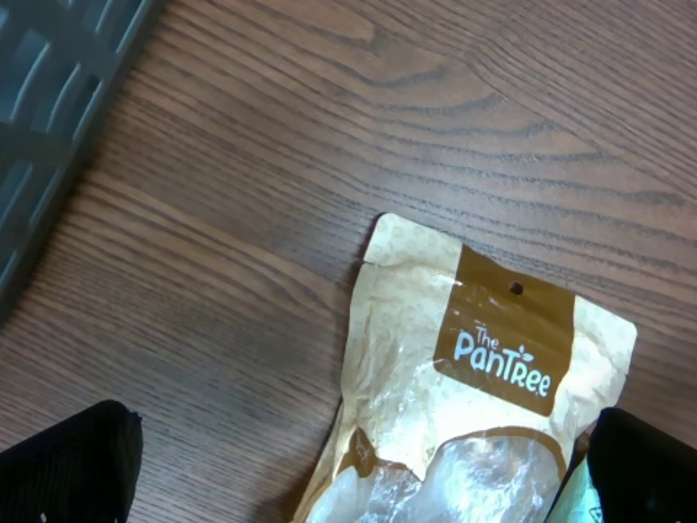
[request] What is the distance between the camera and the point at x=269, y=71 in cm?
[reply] Approx. 22.6 cm.
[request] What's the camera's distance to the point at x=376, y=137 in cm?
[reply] Approx. 23.3 cm.
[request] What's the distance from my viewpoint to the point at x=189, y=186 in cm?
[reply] Approx. 22.8 cm.
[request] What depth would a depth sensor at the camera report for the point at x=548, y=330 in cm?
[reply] Approx. 22.6 cm.
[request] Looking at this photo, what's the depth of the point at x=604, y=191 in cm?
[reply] Approx. 24.3 cm.
